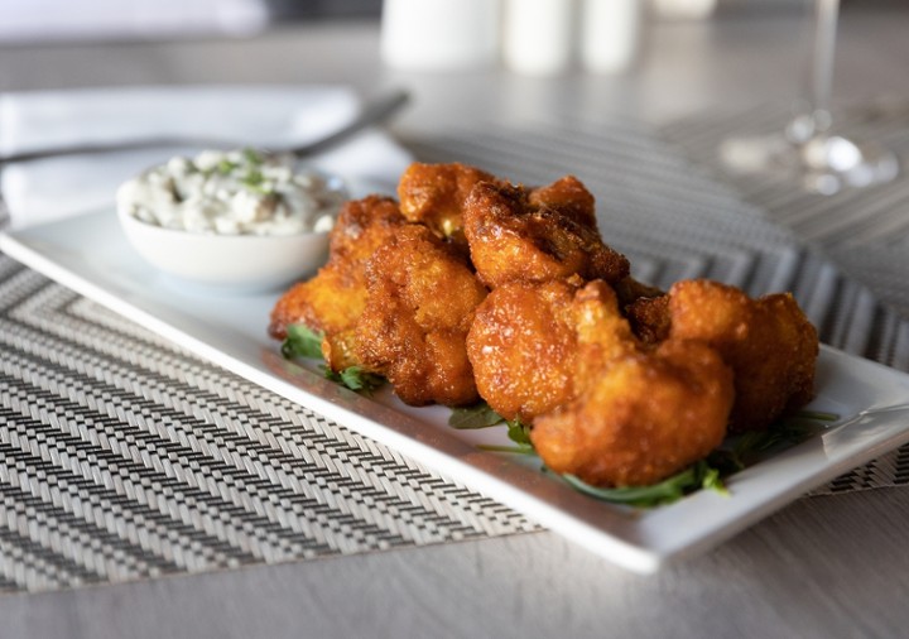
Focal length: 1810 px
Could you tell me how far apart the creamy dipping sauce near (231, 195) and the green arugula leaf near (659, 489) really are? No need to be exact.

I get 23 cm.

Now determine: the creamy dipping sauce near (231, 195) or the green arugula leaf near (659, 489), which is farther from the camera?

The more distant is the creamy dipping sauce.

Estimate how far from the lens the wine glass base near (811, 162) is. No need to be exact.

89 cm from the camera.

